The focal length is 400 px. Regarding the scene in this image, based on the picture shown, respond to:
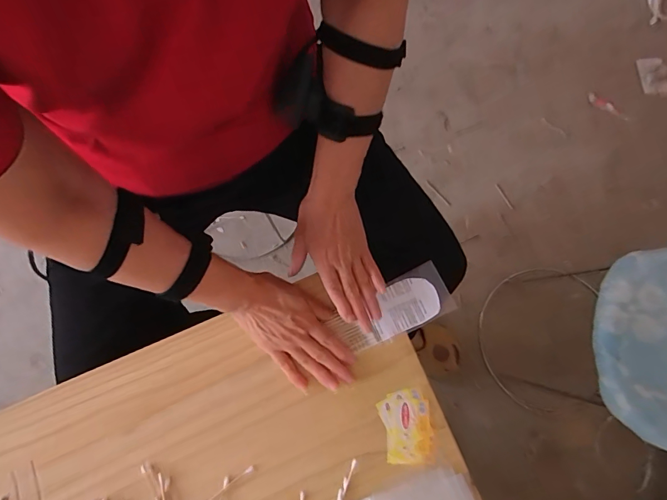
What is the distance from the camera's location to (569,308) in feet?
3.17

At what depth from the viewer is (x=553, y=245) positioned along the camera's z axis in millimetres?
997

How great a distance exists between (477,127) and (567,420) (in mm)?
753

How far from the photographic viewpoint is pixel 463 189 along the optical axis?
104.8 centimetres

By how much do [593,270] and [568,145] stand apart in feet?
1.10

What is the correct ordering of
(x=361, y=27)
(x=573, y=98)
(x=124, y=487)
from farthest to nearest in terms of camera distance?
1. (x=573, y=98)
2. (x=124, y=487)
3. (x=361, y=27)

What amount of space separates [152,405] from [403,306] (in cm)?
32.3

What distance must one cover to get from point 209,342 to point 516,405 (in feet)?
2.48

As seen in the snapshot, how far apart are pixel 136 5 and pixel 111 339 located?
0.46 meters

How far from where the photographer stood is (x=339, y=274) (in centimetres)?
46.2

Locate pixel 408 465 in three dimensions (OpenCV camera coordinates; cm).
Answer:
(8.7, 25.0, 46.1)

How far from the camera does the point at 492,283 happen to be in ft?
3.32

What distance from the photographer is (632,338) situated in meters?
0.58

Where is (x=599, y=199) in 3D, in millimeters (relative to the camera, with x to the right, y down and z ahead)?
(663, -126, 990)

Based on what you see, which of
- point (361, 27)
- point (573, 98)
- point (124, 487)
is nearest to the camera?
point (361, 27)

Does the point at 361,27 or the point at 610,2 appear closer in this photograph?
the point at 361,27

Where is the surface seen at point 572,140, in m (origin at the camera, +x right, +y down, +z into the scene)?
(0.623, -0.287, 1.038)

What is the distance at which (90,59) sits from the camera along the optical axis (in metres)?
0.23

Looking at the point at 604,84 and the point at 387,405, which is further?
the point at 604,84

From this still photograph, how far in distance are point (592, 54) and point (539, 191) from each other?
44.2cm

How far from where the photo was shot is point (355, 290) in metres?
0.46

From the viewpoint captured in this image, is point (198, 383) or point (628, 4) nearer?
point (198, 383)

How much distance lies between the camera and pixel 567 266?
3.225 feet
